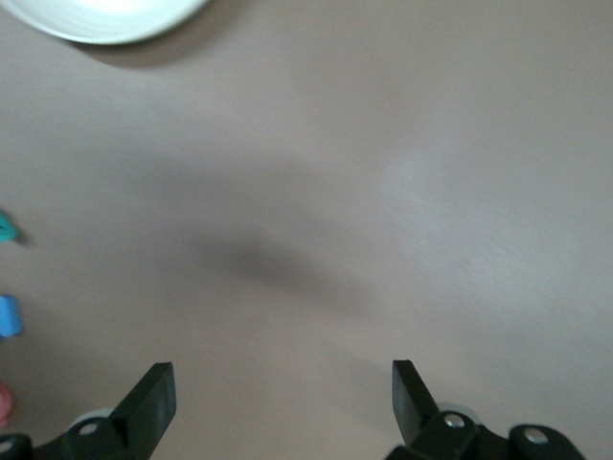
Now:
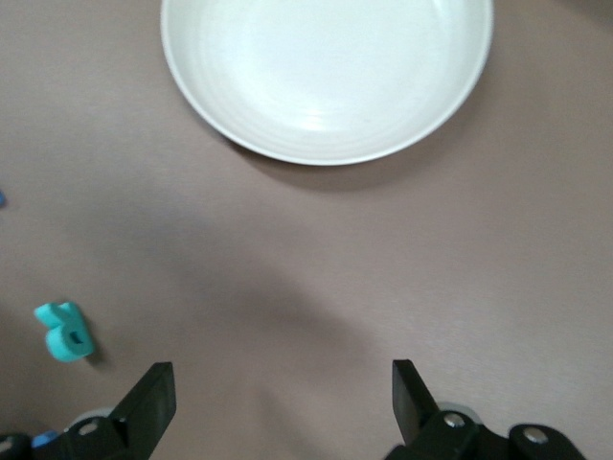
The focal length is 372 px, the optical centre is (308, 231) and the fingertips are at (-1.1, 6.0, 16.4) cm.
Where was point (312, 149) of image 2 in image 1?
[122, 23]
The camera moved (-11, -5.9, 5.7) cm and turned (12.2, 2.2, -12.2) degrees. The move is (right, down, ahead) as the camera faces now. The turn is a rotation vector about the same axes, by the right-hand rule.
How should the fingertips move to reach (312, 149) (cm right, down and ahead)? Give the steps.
Match in image 1: (122, 23)
Lens distortion: small
Without the rotation = (122, 23) rotated by (-12.2, -2.2, 12.2) degrees = (160, 82)
Disparity in x = 160 - 312 = -152 px
Pixels from centre = 160 - 308 = -148 px
Depth = (focal length · move right - pixels from centre · move ahead) / disparity = (372 · (-11) - (-148) · 5.7) / (-152) = (-4092 - (-843.6)) / (-152) = -3248.4 / (-152) = 21.4 cm
Right of the camera = (x - centre x) · depth / focal length = (312 - 308) · 21.4 / 372 = 0.2 cm
Down from the camera = (y - centre y) · depth / focal length = (149 - 231) · 21.4 / 372 = -4.7 cm
From the fingertips = (right, down, depth) - fingertips = (0.2, -4.7, 21.4) - (-1.1, 6.0, 16.4) = (1.3, -10.7, 5.0) cm
Between the fingers? no
